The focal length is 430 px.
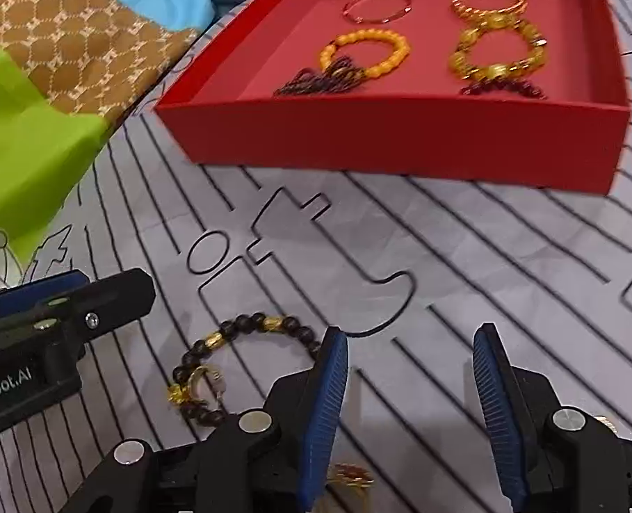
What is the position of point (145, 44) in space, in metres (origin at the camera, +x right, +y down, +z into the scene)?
(-0.188, -0.211, 0.385)

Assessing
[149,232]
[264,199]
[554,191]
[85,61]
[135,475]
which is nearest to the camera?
[135,475]

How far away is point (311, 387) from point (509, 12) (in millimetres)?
286

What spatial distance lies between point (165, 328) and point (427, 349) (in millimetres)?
128

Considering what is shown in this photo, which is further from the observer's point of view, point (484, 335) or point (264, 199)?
point (264, 199)

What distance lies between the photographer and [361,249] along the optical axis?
0.189 meters

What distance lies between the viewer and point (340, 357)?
115 millimetres

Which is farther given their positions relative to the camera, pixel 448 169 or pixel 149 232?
pixel 149 232

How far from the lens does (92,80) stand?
1.180 feet

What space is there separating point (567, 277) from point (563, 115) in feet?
0.209

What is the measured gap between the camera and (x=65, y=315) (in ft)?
0.393

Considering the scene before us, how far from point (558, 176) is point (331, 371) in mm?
130

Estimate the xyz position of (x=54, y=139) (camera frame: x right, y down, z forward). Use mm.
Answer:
(-234, -94, 316)

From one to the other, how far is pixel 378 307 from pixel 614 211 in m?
0.111

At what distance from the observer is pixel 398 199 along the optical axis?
19.6 cm

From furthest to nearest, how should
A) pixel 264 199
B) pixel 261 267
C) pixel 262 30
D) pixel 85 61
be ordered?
pixel 85 61 > pixel 262 30 > pixel 264 199 > pixel 261 267

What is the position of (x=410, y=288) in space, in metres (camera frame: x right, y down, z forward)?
(0.038, 0.013, 0.171)

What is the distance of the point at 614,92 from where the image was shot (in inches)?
5.73

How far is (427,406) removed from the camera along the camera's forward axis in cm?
14.4

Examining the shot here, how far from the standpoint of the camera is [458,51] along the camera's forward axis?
23.5 centimetres

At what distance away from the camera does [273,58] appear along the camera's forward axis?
1.013 ft

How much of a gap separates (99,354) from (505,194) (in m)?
0.223

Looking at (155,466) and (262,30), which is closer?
(155,466)
